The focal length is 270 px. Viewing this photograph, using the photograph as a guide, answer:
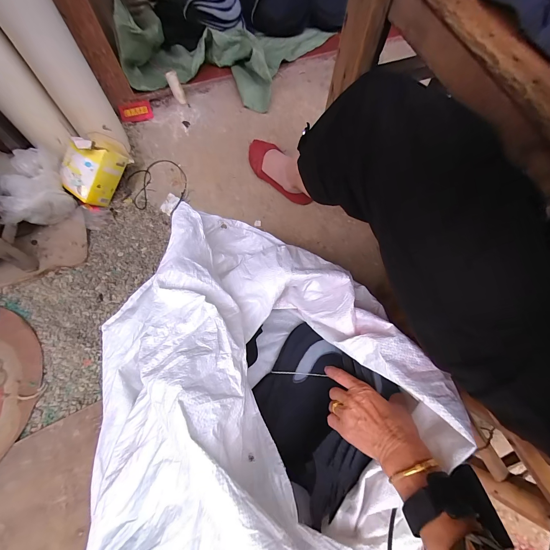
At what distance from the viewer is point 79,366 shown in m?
0.562

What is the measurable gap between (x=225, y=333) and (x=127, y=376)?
22.9cm

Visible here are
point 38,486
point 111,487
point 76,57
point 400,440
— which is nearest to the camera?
point 400,440

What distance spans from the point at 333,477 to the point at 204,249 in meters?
0.387

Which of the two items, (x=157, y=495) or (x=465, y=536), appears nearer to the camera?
(x=465, y=536)

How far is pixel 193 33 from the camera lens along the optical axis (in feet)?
2.706

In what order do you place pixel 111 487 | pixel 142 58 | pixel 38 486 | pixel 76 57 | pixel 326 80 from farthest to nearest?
pixel 326 80, pixel 142 58, pixel 76 57, pixel 38 486, pixel 111 487

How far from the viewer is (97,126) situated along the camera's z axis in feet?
2.218

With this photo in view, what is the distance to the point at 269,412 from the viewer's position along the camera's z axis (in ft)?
1.610

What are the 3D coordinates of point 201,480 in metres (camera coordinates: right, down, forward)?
(-0.073, 0.207, 0.270)

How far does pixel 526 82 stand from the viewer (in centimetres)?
23.3

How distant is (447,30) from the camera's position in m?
0.282

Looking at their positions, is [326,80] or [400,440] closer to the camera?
[400,440]

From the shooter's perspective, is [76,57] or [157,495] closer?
[157,495]

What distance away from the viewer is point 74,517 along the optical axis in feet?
1.483

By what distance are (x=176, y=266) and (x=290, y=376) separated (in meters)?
0.300

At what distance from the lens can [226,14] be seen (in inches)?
31.06

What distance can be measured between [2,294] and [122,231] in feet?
0.955

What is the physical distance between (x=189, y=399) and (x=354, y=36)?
0.520 m

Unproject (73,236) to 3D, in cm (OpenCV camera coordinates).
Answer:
(-49.7, -9.4, 66.3)

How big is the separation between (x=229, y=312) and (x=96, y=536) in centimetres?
32.5

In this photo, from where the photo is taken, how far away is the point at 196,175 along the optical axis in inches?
29.10

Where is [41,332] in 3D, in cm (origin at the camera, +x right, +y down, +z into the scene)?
(-51.3, 12.7, 59.1)
